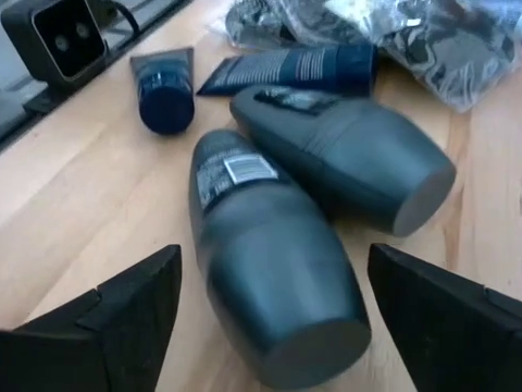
1. If the robot picked up the dark grey bottle @ (x=275, y=267), would it need to carry it left or right to reach the small tube @ (x=162, y=69)?
A) left
B) right
A
2. Based on this camera view, which vertical direction (down or up) increases the gripper's clearance from the small tube @ (x=162, y=69)?
A) up
B) down
B
3. The dark grey bottle @ (x=275, y=267) doesn't move, so does the small tube @ (x=162, y=69) have to travel farther from the camera or closer to the camera to get to it?
A) farther
B) closer
B
